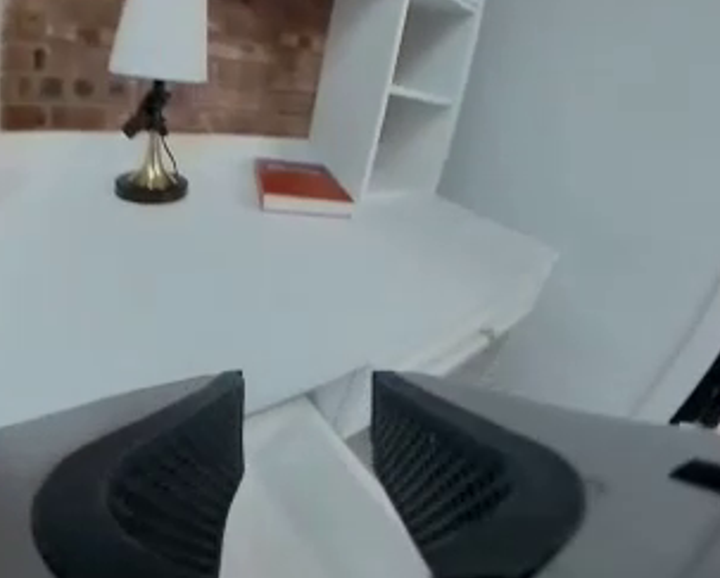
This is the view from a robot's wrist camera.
- What depth would a depth sensor at the camera report for the spot at pixel (476, 151)? Give it in centimeters. No need to be exact. Just the number.
= 117
- Guess how far the spot at pixel (447, 472) is from the lens. Give it in centimeters. No need to be exact. Just the number.
= 9
- Please compute the straight-line distance between the spot at pixel (55, 260) and the spot at pixel (447, 472). Give it in centimeters. No need to be exact. Just the number.
= 45
- Looking at this photo, what's the depth of the spot at pixel (108, 431)? Give it in centimeters. No need to be exact. Just the number.
= 7
